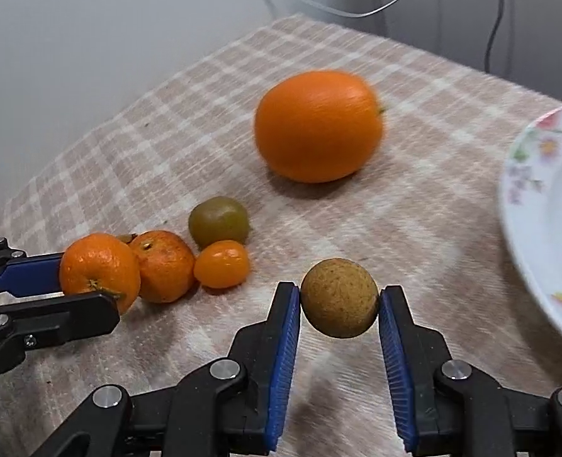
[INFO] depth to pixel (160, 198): 25.7 cm
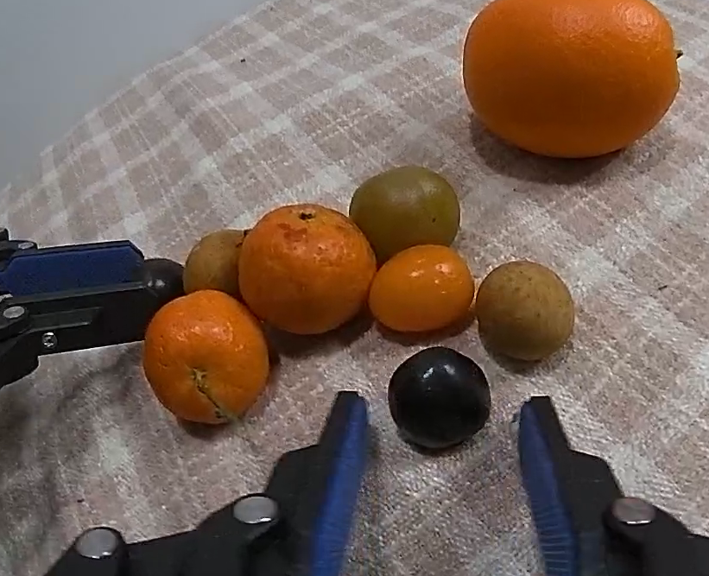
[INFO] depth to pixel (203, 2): 31.7 cm
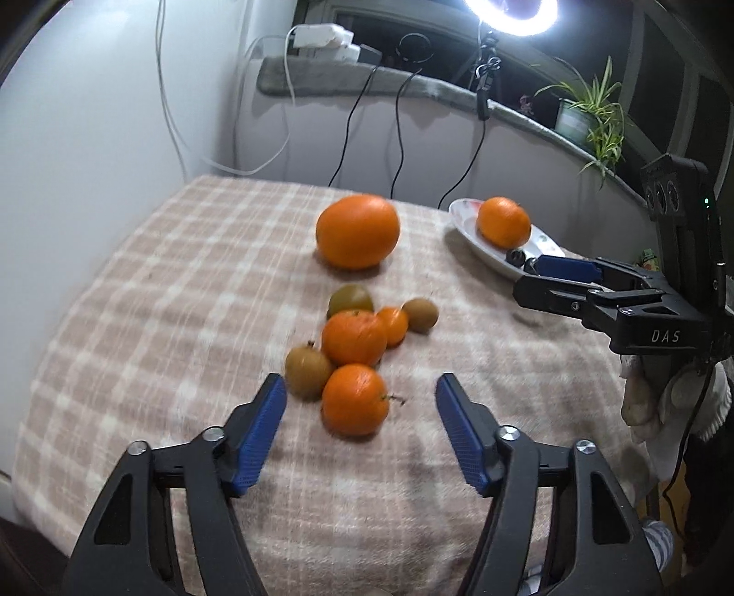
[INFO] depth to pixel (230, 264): 22.1 cm
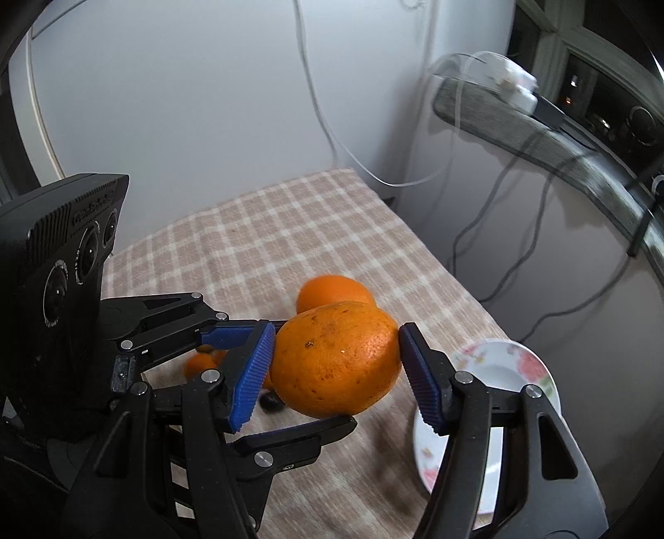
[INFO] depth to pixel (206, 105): 25.5 cm
